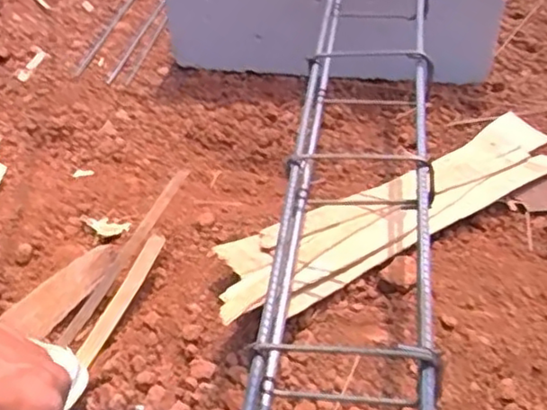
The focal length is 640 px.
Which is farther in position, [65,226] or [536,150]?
[536,150]

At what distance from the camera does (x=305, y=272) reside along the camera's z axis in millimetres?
710

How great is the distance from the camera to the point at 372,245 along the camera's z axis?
771 mm

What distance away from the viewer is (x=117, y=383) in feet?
2.260

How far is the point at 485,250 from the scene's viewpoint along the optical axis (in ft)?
2.663

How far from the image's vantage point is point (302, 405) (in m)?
0.642

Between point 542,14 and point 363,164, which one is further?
point 542,14

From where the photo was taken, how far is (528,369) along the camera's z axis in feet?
2.039

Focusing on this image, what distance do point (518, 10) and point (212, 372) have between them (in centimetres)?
102.7

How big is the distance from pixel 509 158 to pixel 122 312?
61.7 cm

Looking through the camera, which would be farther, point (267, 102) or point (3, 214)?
point (267, 102)

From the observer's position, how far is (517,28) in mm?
1260

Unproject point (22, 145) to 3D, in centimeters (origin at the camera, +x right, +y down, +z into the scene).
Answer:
(-43.0, -10.2, 111.4)

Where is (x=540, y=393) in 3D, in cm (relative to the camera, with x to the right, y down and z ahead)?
(25.6, 18.1, 60.5)

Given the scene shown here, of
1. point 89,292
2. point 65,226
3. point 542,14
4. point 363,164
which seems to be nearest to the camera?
point 89,292

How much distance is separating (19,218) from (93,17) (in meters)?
0.648

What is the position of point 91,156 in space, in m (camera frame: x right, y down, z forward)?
(-0.301, -0.080, 1.073)

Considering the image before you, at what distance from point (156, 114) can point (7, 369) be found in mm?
882

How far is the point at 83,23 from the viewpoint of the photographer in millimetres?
1368

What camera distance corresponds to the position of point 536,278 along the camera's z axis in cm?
74.1

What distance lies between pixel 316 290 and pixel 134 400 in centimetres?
22.2

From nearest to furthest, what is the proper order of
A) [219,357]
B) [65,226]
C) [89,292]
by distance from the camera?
1. [219,357]
2. [89,292]
3. [65,226]

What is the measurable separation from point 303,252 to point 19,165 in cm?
55.0
